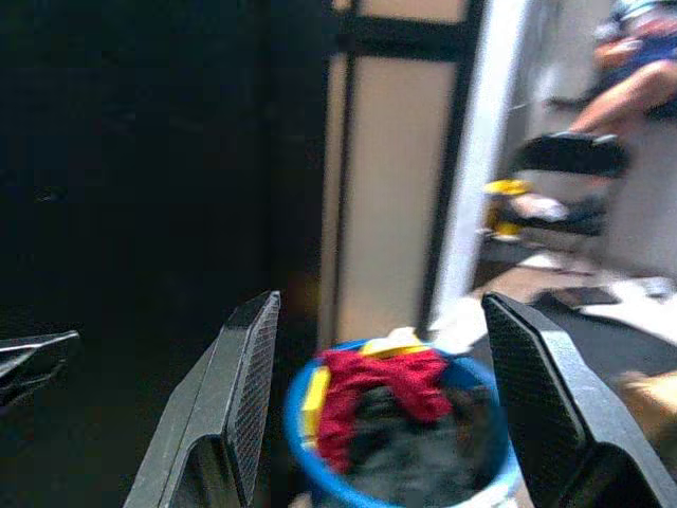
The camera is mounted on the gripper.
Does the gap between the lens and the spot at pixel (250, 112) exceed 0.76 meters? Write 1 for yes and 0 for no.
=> 0
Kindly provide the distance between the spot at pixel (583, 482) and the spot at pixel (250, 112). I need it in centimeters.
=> 47.3 centimeters
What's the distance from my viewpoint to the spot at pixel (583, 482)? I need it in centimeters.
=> 6.9 centimeters
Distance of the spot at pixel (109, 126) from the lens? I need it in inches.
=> 14.8 inches
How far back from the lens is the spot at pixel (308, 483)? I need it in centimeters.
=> 50.7 centimeters
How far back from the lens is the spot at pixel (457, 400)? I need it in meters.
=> 0.636 meters
